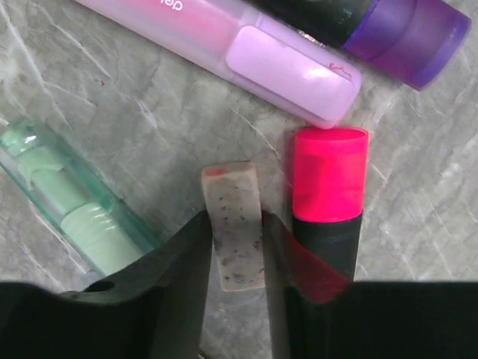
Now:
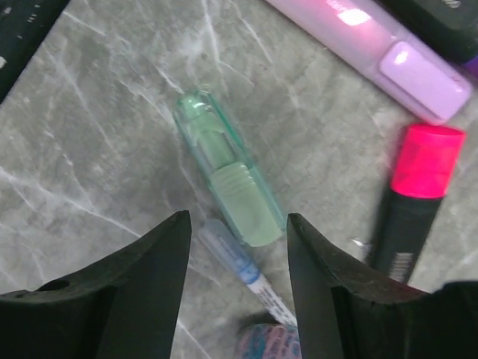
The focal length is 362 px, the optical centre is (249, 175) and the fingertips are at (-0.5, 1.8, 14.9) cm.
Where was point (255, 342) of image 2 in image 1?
out of view
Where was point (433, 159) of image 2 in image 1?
[336, 171]
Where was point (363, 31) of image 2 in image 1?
[197, 20]
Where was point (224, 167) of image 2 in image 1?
[74, 211]
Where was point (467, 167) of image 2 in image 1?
[390, 175]
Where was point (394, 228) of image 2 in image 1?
[313, 262]
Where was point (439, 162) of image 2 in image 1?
[343, 174]
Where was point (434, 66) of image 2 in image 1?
[299, 53]
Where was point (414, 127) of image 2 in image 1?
[301, 134]
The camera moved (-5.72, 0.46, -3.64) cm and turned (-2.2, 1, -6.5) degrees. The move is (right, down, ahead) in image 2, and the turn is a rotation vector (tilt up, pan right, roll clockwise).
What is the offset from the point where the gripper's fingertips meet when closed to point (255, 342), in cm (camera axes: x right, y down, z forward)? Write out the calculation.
In image 1: out of view, so can't triangulate
Depth by eye ≈ 21.4 cm
Right of the camera = (x - centre x) · depth / focal length = (255 - 249) · 21.4 / 362 = 0.4 cm
Down from the camera = (y - centre y) · depth / focal length = (342 - 175) · 21.4 / 362 = 9.9 cm
From the fingertips = (right, down, depth) - fingertips = (0.4, 9.9, 21.4) - (-0.5, 1.8, 14.9) = (0.9, 8.1, 6.5) cm
Between the fingers? no
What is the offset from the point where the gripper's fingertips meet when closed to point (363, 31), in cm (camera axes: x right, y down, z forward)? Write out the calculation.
In image 1: (197, 20)
Lens distortion: small
With the camera's turn undone = (197, 20) rotated by (2.2, -1, 6.5) degrees = (209, -2)
Disparity in x = 209 - 363 = -154 px
Pixels from centre = 209 - 249 = -40 px
Depth = (focal length · move right - pixels from centre · move ahead) / disparity = (362 · (-5.72) - (-40) · (-3.64)) / (-154) = (-2070.64 - 145.6) / (-154) = -2216.24 / (-154) = 14.4 cm
Right of the camera = (x - centre x) · depth / focal length = (363 - 249) · 14.4 / 362 = 4.5 cm
Down from the camera = (y - centre y) · depth / focal length = (31 - 175) · 14.4 / 362 = -5.7 cm
From the fingertips = (right, down, depth) - fingertips = (4.5, -5.7, 14.4) - (-0.5, 1.8, 14.9) = (5.0, -7.5, -0.5) cm
Between the fingers? no
